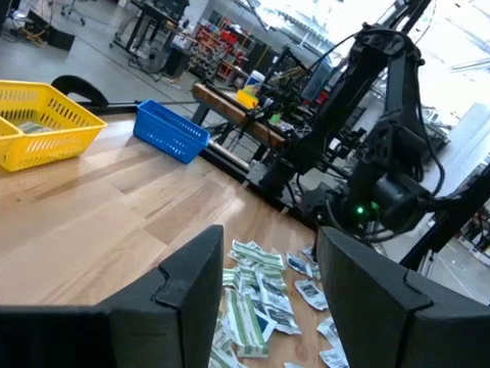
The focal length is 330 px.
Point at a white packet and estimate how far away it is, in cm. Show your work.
Pixel: (312, 294)
Endpoints: (300, 280), (324, 309)
Size in pixels = √((324 - 300)² + (309 - 280)²) = 38 px
Real size ≈ 5.4 cm
Depth = focal length · real size / size in pixels = 330 · 5.4 / 38 = 46.9 cm
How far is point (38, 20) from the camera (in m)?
3.382
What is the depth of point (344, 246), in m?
0.086
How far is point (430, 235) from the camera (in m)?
0.720
